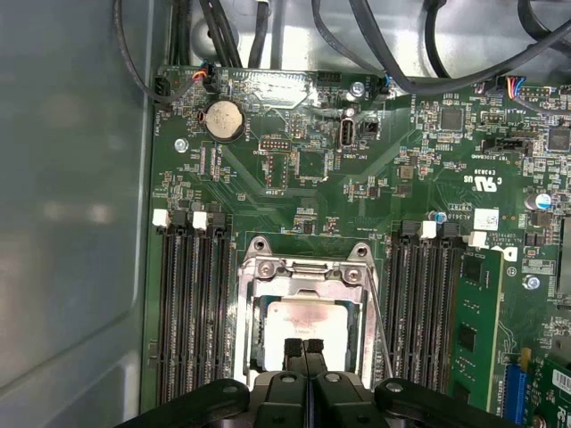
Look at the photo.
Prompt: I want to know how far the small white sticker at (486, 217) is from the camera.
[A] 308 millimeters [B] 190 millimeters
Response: B

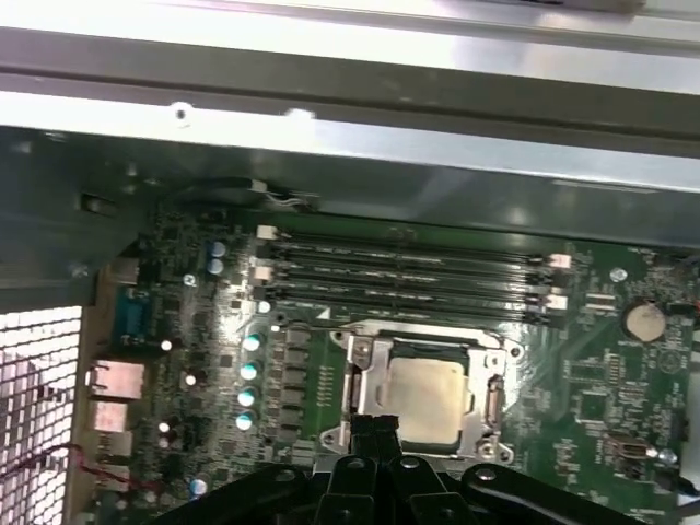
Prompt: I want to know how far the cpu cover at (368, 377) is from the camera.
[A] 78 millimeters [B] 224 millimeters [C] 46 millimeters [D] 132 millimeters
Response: B

